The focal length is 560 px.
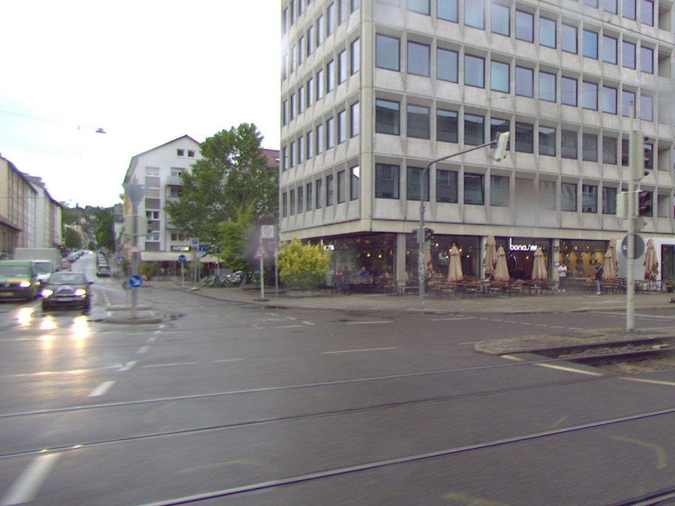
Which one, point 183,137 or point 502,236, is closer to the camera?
point 502,236

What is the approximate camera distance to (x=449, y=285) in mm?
25596

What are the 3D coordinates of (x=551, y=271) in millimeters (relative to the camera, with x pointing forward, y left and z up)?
(34347, -13658, -1116)

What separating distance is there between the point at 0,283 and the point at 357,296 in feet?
58.7

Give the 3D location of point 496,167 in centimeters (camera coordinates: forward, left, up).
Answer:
(3246, -947, 493)

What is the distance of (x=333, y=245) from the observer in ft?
123

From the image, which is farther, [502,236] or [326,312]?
[502,236]

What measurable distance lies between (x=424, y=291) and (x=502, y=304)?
19.4 feet

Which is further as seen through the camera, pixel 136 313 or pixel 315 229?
pixel 315 229

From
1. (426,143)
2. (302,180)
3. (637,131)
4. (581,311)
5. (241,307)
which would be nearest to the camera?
(637,131)

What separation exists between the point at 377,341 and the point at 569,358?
3.69 meters

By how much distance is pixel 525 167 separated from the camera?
109ft

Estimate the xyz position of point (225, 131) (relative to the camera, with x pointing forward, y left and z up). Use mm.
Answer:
(54848, 10161, 10957)

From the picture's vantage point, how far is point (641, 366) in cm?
721

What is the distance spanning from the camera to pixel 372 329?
42.3 feet

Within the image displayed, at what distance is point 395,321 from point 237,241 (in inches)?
1044

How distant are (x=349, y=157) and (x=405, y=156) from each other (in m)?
3.04

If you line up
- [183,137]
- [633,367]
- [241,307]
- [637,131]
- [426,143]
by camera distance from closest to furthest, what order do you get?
[633,367], [637,131], [241,307], [426,143], [183,137]

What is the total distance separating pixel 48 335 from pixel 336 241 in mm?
23083

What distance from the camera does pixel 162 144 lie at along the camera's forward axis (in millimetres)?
77401

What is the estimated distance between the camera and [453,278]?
87.9ft

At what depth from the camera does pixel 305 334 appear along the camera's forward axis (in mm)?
11893

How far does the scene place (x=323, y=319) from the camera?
15370 mm
